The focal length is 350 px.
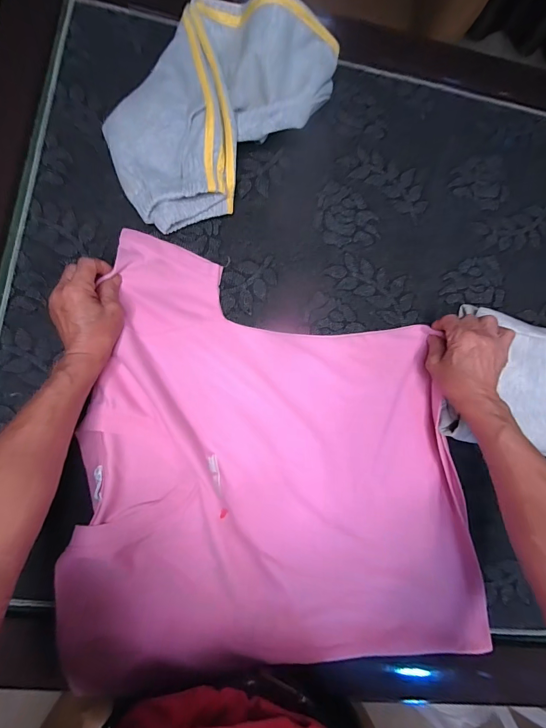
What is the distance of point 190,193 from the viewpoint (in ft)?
1.301

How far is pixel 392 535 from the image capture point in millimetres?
440

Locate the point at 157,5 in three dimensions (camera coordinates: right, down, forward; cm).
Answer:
(-16.3, -50.5, 47.8)

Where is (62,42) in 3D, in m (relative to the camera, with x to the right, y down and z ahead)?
(-0.258, -0.395, 0.415)

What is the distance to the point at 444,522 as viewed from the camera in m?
0.444

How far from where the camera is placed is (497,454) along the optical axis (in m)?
0.344

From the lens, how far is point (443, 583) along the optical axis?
0.438m

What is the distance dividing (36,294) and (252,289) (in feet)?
0.826

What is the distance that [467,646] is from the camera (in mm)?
424

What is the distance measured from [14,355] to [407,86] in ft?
2.042

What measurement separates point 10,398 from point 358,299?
1.415 ft

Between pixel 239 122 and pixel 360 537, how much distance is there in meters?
0.521

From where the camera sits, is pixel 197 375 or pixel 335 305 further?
pixel 335 305

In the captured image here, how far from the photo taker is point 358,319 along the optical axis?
0.461 metres

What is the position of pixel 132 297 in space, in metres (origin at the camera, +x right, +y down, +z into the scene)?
(-0.167, -0.079, 0.406)

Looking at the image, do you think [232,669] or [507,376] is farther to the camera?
[507,376]

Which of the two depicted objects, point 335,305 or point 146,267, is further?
point 335,305

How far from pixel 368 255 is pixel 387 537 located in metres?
0.363

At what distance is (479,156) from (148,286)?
1.624ft

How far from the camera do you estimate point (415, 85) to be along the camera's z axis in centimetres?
49.0

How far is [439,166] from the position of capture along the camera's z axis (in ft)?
1.601
